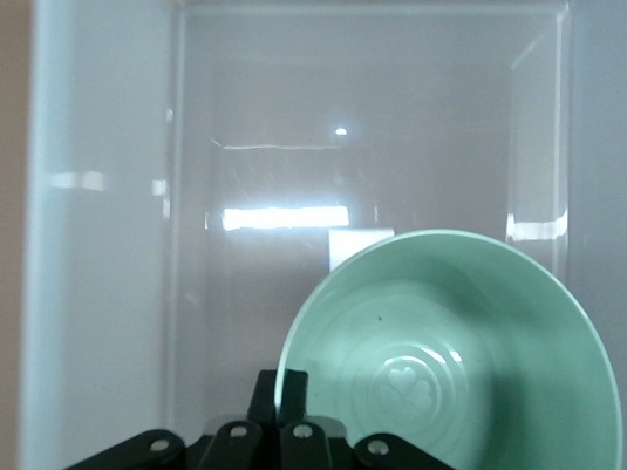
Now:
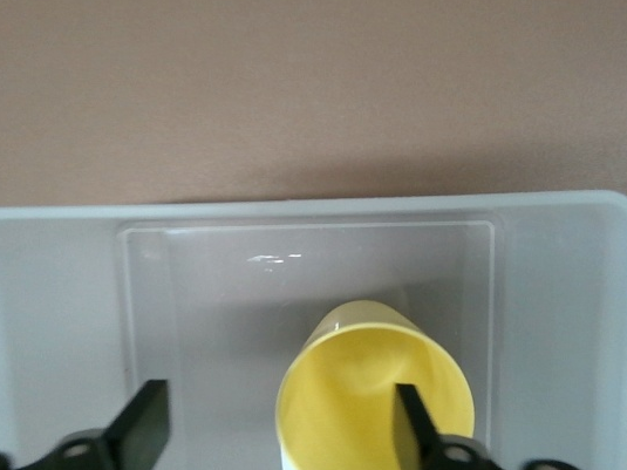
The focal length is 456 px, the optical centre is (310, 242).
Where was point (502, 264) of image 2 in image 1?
[566, 55]
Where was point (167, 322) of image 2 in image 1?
[218, 108]
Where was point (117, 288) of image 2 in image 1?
[170, 71]
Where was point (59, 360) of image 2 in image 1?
[115, 80]
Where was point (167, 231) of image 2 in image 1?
[227, 14]
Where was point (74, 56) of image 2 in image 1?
out of view
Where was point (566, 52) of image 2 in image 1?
out of view
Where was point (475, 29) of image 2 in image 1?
out of view
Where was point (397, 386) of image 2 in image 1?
on the gripper
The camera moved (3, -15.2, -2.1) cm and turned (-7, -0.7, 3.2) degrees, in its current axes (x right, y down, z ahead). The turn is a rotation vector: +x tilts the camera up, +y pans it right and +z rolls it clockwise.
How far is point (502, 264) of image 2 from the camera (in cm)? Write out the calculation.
Match in image 1: (566, 55)
Lens distortion: small
With the camera's turn undone = (566, 55) rotated by (7, 0.7, -3.2) degrees = (577, -31)
Shift in y = -31 - 264 = -295 px
Pixels from centre = -31 - 242 = -273 px
Depth = (focal length * move down - pixels from centre * move ahead) / shift = (456 * (-15.2) - (-273) * (-2.1)) / (-295) = (-6931.2 - 573.3) / (-295) = -7504.5 / (-295) = 25.4 cm
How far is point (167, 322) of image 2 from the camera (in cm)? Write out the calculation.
Match in image 1: (218, 108)
Lens distortion: small
With the camera's turn undone = (218, 108) rotated by (7, 0.7, -3.2) degrees = (211, 51)
Shift in y = 51 - 322 = -271 px
Pixels from centre = 51 - 242 = -191 px
Depth = (focal length * move down - pixels from centre * move ahead) / shift = (456 * (-15.2) - (-191) * (-2.1)) / (-271) = (-6931.2 - 401.1) / (-271) = -7332.3 / (-271) = 27.1 cm
